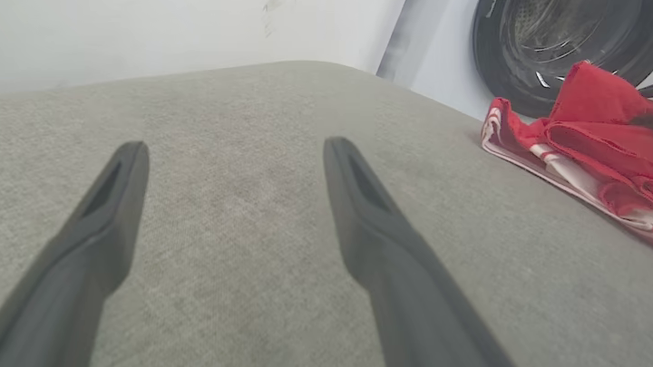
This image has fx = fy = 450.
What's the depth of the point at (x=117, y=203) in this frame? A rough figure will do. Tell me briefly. Relative to the camera, the point at (x=117, y=203) sits at a depth of 8 cm.
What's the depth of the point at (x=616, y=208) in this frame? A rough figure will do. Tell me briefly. Relative to the camera, the point at (x=616, y=208) sits at a depth of 36 cm.
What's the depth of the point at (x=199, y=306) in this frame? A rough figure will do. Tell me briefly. Relative to the camera, the point at (x=199, y=306) sits at a depth of 16 cm.
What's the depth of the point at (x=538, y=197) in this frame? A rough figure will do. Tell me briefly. Relative to the camera, the point at (x=538, y=197) sits at a depth of 36 cm.
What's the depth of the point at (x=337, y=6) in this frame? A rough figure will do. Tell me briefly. Relative to the camera, the point at (x=337, y=6) sits at a depth of 85 cm.
